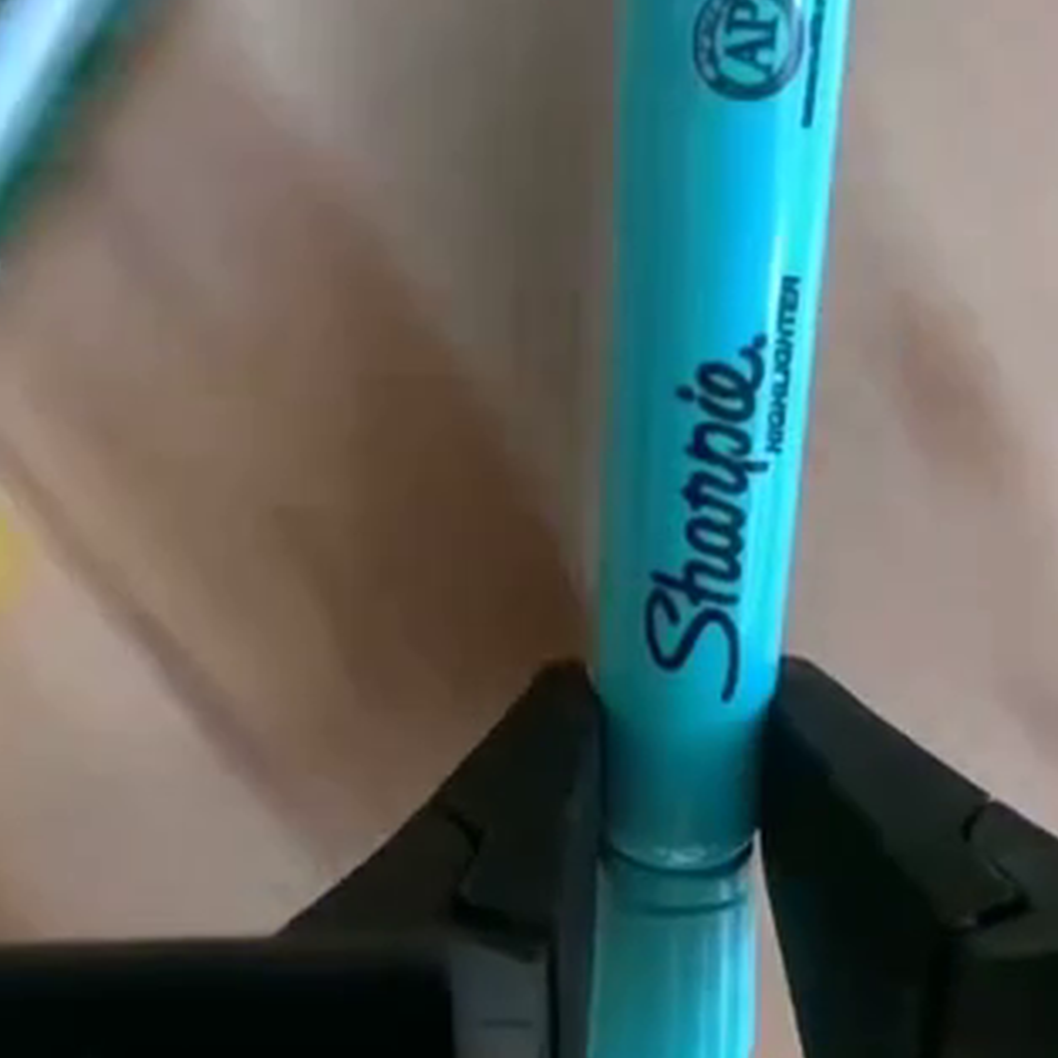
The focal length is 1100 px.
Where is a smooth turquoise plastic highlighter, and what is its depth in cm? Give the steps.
Pixel: (712, 419)
Endpoints: (602, 499), (797, 507)
Span in the image = √((797 − 602)² + (507 − 499)²) = 195 px
Physical span ≈ 1.6 cm
Distance = focal length × physical span ÷ span in the image = 1100 × 1.6 ÷ 195 = 9.0 cm
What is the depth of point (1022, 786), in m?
0.12
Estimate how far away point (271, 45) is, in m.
0.10
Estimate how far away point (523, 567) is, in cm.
11.4
